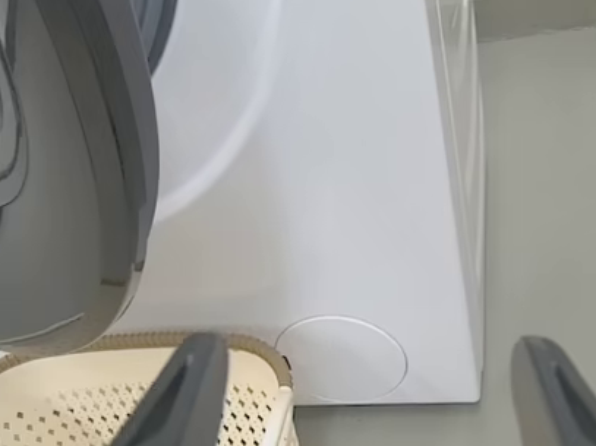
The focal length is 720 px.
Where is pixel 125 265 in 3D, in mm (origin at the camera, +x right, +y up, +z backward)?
(-78, -20, -335)

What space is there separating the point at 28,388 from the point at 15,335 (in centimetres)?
18.1

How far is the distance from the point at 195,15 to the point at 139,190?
0.530 feet

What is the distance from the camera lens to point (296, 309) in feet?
1.736

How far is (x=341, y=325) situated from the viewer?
0.529m

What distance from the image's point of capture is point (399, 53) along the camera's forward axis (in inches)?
15.46

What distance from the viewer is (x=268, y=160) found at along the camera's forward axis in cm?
45.2

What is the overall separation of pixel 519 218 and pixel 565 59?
370 mm

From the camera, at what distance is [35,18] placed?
0.253 metres

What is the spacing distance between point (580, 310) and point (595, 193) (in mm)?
179

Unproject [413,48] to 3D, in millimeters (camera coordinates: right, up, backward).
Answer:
(63, 94, -389)

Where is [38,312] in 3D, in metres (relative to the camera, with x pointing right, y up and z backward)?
(-0.138, -0.048, -0.395)

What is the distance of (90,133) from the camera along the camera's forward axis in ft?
0.925

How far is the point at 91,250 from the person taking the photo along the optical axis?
332mm

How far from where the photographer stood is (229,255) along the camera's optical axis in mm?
509

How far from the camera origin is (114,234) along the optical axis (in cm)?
32.0
